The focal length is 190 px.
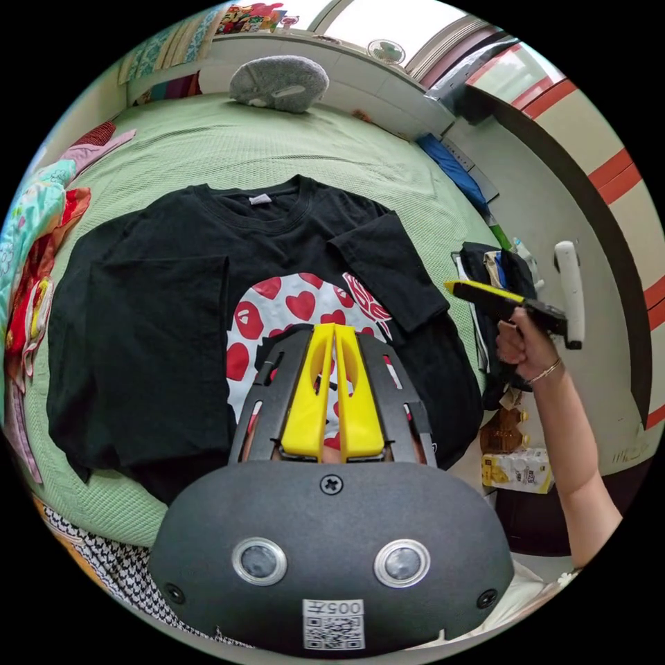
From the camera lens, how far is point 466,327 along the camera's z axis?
378mm

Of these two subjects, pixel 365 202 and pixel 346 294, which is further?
pixel 365 202

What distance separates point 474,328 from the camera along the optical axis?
39.0cm

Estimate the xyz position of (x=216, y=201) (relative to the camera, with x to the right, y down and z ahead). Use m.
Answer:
(-0.167, -0.190, 0.202)

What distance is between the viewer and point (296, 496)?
0.043m

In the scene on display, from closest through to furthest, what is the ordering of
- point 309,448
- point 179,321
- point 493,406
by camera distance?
1. point 309,448
2. point 179,321
3. point 493,406

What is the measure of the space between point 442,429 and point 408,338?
0.565 ft

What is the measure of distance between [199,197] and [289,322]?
228mm

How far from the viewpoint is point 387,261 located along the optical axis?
320 mm

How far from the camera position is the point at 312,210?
0.910 feet

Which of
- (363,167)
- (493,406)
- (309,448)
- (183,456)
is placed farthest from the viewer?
(363,167)

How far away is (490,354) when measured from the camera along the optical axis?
34.1 cm

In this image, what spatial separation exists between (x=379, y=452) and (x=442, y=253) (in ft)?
1.673

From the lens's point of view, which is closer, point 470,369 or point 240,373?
point 240,373

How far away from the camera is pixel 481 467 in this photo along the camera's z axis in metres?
1.003

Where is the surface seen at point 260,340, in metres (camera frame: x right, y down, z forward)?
(-0.084, 0.003, 0.206)

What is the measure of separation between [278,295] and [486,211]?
1377 mm

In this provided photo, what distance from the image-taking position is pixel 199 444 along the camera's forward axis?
13.6 centimetres

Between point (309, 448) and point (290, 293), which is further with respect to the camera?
point (290, 293)

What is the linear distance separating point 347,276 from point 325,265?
0.039 metres

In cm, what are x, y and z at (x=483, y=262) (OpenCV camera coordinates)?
(35.6, -18.0, 37.1)

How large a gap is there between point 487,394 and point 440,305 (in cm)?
22.8

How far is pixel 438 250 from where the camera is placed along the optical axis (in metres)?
0.418
